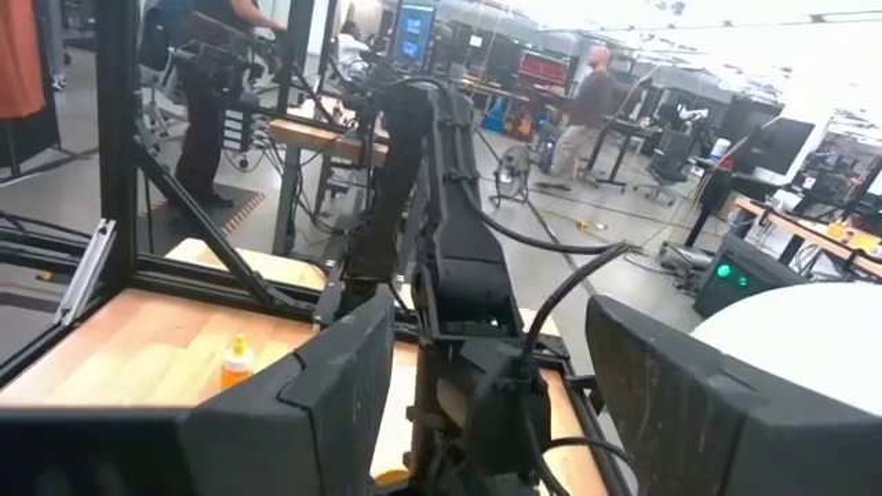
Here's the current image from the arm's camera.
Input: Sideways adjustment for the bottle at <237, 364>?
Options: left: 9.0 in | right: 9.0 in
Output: left: 9.0 in
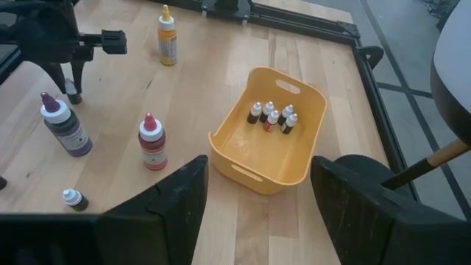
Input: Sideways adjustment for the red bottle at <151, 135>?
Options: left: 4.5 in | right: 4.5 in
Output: left: 4.5 in
